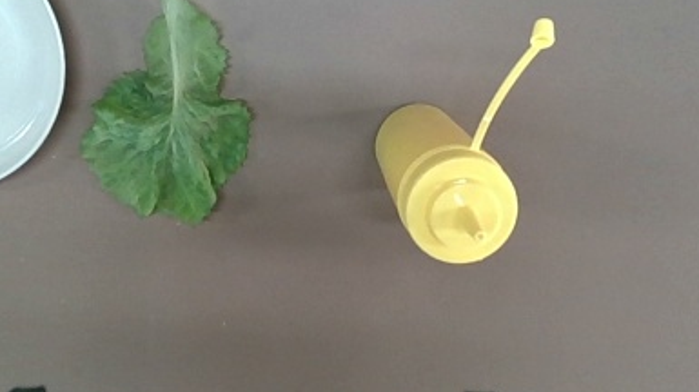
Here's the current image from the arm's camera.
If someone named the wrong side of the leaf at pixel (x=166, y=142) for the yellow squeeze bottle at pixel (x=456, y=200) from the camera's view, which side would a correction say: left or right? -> right
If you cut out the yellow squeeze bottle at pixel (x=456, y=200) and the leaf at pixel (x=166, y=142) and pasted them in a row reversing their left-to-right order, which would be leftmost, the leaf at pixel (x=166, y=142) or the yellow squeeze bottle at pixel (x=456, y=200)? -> the yellow squeeze bottle
